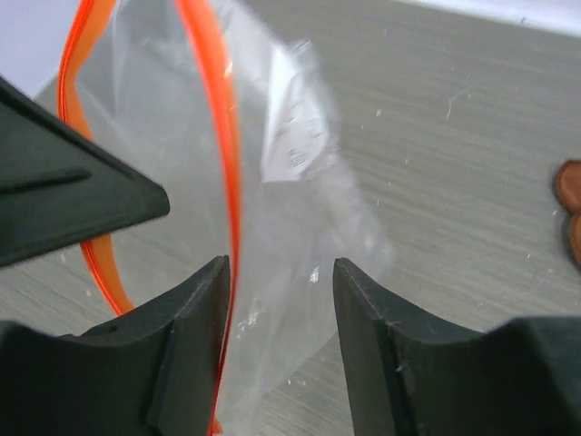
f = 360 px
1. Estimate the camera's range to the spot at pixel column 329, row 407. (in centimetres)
The camera is 30.8cm from the spot at pixel column 329, row 407.
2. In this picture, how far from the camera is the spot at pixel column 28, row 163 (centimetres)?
I'd say 11.4cm.
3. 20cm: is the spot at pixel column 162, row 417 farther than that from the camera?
no
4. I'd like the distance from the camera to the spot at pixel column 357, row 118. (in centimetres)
Approximately 43.6cm.
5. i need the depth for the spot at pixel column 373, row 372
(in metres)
0.085m from the camera.
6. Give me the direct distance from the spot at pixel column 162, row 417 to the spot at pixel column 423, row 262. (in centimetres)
My estimate is 32.4cm.
